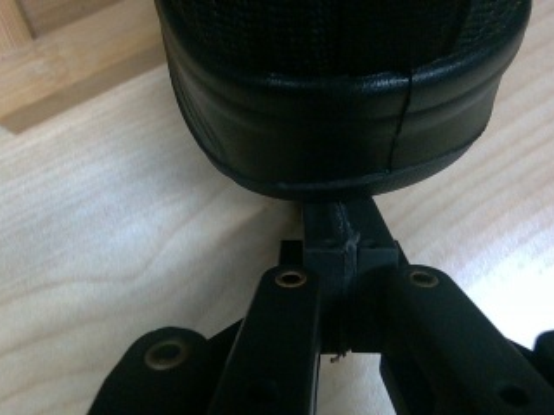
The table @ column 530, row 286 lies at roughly 10.9 cm from the camera.
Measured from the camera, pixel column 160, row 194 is 12.2 cm away.
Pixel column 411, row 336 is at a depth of 6.2 cm.
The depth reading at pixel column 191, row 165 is 12.3 cm.
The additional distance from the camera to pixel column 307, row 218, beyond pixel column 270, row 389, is 3.8 cm.
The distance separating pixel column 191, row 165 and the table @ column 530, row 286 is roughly 11.2 cm.
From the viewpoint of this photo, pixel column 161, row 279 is 11.6 cm away.
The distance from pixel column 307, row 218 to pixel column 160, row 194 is 5.6 cm.
